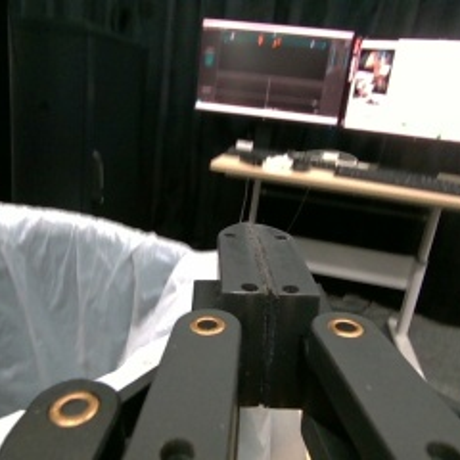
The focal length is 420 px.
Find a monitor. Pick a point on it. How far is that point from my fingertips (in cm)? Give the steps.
Where the fingertips would meet: at (248, 254), depth: about 11.2 cm
Monitor: at (275, 68), depth: about 167.1 cm
Forward = object depth - fingertip depth = 167.1 - 11.2 = 155.9 cm
Right of the fingertips: about 22.9 cm
Down from the fingertips: about -65.6 cm
Straight-line distance = sqrt(forward^2 + right^2 + down^2) = sqrt(155.9^2 + 22.9^2 + (-65.6)^2) = 170.7 cm
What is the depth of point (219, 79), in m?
1.726
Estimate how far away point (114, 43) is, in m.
1.583
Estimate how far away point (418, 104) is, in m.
1.543
